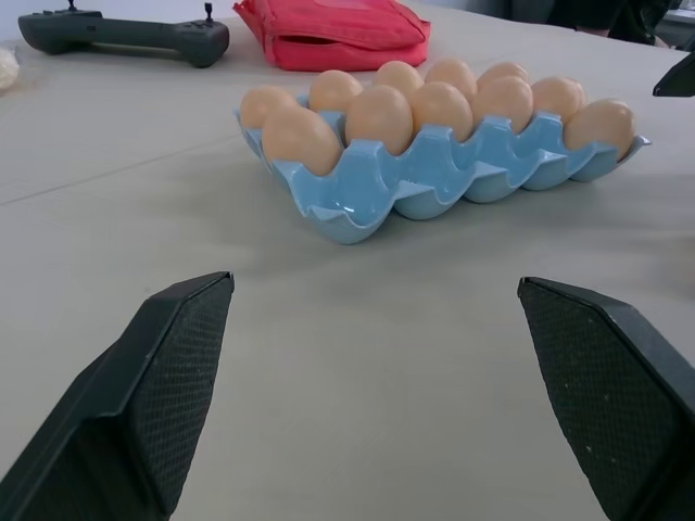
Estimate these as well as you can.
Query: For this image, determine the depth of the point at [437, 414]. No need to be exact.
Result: 14 cm
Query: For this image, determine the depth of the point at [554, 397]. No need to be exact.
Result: 9 cm
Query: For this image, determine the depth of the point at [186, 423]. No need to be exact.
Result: 7 cm
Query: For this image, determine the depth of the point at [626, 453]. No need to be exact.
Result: 6 cm
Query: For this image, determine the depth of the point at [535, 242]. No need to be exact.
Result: 23 cm
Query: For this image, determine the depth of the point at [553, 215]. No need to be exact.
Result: 25 cm
